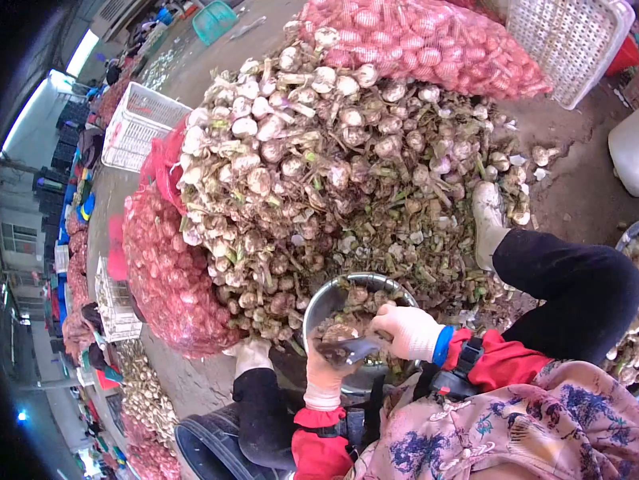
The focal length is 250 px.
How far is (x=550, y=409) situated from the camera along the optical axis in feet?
0.371

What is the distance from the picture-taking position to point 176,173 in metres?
0.656

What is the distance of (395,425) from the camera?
254 mm

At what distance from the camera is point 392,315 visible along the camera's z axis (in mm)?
366

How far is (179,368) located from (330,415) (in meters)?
1.250

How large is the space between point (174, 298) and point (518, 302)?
3.360 ft

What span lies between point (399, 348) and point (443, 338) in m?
0.070

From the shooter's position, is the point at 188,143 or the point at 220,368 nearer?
the point at 188,143

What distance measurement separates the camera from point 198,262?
765mm

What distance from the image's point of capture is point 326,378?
339mm

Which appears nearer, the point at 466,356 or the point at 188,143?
the point at 466,356

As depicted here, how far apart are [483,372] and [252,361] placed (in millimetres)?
655

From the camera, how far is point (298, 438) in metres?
0.313

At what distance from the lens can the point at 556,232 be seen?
0.478 meters

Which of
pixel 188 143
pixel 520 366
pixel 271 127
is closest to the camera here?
pixel 520 366

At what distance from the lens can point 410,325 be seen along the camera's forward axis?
0.337 metres

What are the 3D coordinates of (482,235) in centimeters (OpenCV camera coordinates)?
(39.7, -1.3, 51.3)

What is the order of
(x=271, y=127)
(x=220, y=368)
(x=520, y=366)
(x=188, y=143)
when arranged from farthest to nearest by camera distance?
(x=220, y=368) > (x=271, y=127) > (x=188, y=143) > (x=520, y=366)

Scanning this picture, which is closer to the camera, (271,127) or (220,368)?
(271,127)

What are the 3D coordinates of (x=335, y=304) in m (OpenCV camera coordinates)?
(0.043, 0.185, 0.701)

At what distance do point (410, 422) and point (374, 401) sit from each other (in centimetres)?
23.7

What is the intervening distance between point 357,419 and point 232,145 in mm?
558

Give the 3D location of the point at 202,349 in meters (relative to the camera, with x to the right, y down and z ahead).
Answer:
(-0.421, 0.369, 0.733)
